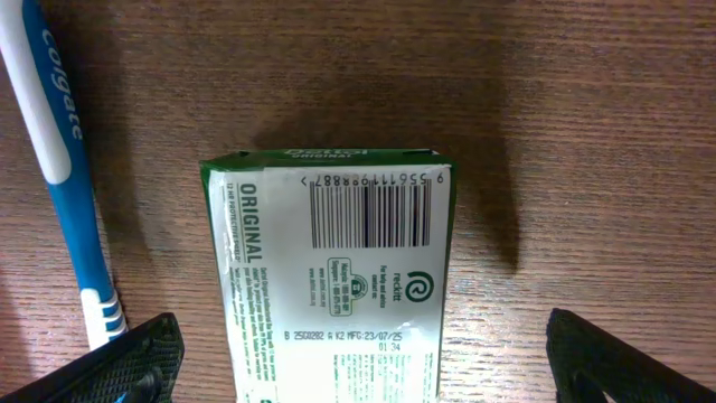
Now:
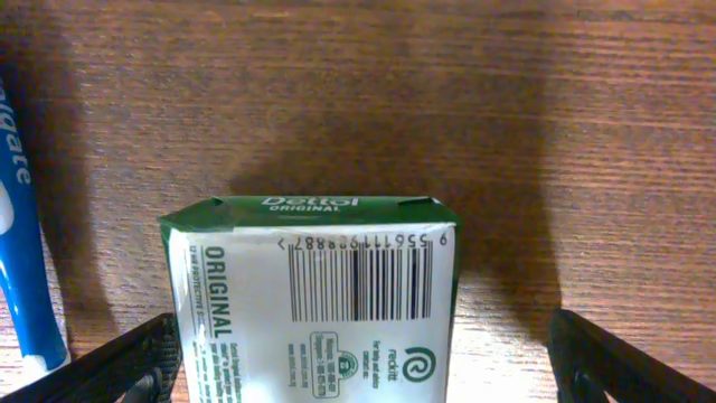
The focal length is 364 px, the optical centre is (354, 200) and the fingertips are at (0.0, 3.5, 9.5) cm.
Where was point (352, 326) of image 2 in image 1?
[363, 253]
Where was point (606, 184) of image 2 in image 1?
[589, 139]
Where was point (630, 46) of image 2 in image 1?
[612, 12]
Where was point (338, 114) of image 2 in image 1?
[349, 77]
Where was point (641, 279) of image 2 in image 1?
[619, 226]
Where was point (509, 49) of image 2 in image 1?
[502, 16]
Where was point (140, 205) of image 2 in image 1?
[175, 160]
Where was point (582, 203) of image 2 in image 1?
[566, 156]
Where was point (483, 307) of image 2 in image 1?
[478, 251]
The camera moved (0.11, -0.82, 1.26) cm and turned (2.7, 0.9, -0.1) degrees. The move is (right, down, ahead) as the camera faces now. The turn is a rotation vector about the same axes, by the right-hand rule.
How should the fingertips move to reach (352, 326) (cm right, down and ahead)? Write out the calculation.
Same point in image 1: (363, 253)
Lens distortion: small
With the camera's turn undone = (363, 253) rotated by (-2.7, -0.9, 0.1) degrees = (357, 271)
Shift in y = 271 - 326 = -55 px
Pixels from centre = 271 - 200 = 71 px
Depth = (focal length * move down - pixels from centre * move ahead) / shift = (364 * (-0.82) - 71 * 1.26) / (-55) = (-298.48 - 89.46) / (-55) = -387.94 / (-55) = 7.1 cm
Right of the camera = (x - centre x) * depth / focal length = (352 - 354) * 7.1 / 364 = 0.0 cm
Down from the camera = (y - centre y) * depth / focal length = (326 - 200) * 7.1 / 364 = 2.5 cm
Offset = (right, down, depth) - fingertips = (0.0, 2.5, 7.1) - (0.0, 3.5, 9.5) = (0.0, -1.0, -2.4) cm
If I closed now, would that point be between the fingertips? no
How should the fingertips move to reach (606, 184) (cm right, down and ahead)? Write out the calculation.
Same point in image 1: (589, 139)
Lens distortion: small
With the camera's turn undone = (589, 139) rotated by (-2.7, -0.9, 0.1) degrees = (580, 157)
Shift in y = 157 - 184 = -27 px
Pixels from centre = 157 - 200 = -43 px
Depth = (focal length * move down - pixels from centre * move ahead) / shift = (364 * (-0.82) - (-43) * 1.26) / (-27) = (-298.48 - (-54.18)) / (-27) = -244.3 / (-27) = 9.0 cm
Right of the camera = (x - centre x) * depth / focal length = (606 - 354) * 9.0 / 364 = 6.2 cm
Down from the camera = (y - centre y) * depth / focal length = (184 - 200) * 9.0 / 364 = -0.4 cm
Offset = (right, down, depth) - fingertips = (6.2, -0.4, 9.0) - (0.0, 3.5, 9.5) = (6.2, -3.9, -0.5) cm
If I closed now, would that point be between the fingertips? no
